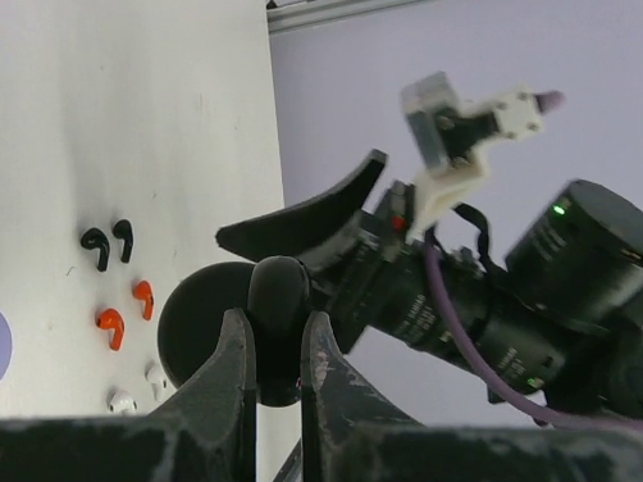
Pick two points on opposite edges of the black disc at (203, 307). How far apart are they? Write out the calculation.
True span ≈ 4.1 cm
Edge pixels: (161, 362), (238, 262)
Span in the image = √((238 − 161)² + (362 − 262)²) = 126 px
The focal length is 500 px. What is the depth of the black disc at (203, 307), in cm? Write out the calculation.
Depth = focal length × true span ÷ span in the image = 500 × 4.1 ÷ 126 = 16.3 cm
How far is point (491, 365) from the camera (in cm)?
26.4
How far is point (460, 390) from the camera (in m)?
0.802
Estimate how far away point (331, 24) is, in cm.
82.7
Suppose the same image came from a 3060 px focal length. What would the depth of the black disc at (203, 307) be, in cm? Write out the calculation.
Depth = focal length × true span ÷ span in the image = 3060 × 4.1 ÷ 126 = 99.6 cm
